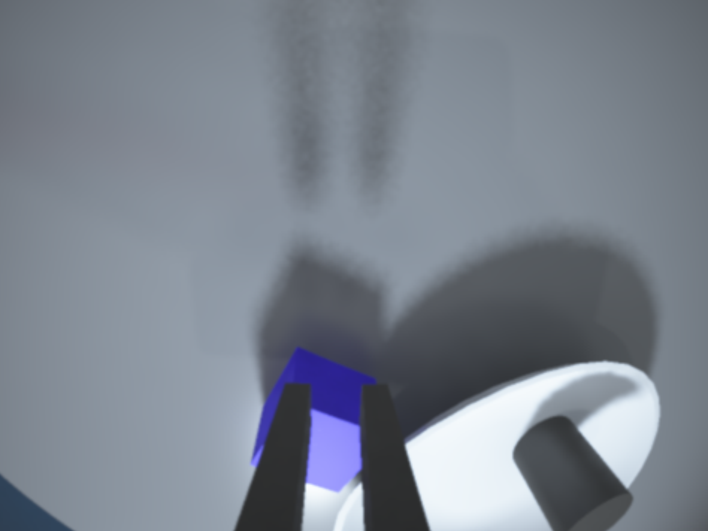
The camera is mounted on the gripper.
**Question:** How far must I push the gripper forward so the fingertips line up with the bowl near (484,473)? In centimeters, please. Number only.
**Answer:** 4.1

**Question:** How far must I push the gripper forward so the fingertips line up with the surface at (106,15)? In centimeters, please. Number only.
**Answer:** 4.6

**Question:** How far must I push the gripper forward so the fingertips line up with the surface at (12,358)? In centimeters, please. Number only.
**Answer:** 3.6

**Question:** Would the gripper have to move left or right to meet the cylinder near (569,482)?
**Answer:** right

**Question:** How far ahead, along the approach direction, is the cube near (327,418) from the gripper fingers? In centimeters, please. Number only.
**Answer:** 1.0

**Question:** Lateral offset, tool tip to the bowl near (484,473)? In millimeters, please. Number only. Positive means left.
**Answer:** -75

